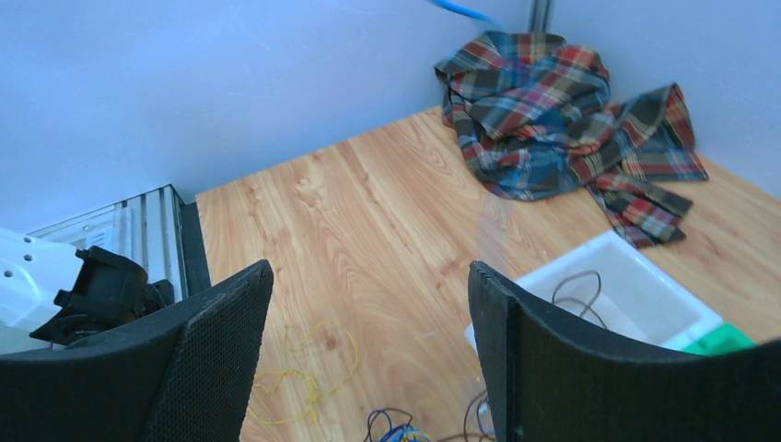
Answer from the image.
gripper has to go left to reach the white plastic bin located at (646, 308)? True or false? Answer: False
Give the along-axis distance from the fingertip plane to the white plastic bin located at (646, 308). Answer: Approximately 0.104 m.
